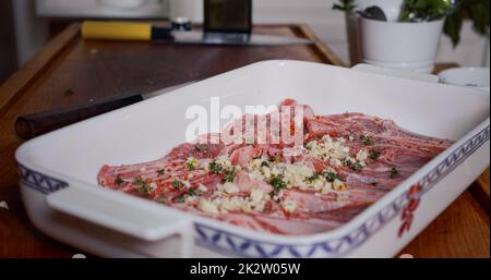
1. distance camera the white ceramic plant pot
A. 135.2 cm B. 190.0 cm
A
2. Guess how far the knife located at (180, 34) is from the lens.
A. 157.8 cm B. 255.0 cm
A
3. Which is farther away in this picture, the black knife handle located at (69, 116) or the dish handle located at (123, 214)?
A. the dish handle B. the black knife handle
B
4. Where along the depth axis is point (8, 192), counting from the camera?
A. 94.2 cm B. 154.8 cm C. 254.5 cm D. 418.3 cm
A
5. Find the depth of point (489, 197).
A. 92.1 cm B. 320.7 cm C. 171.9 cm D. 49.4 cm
A
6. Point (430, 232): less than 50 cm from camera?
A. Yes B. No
B
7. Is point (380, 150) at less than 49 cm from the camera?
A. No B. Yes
A
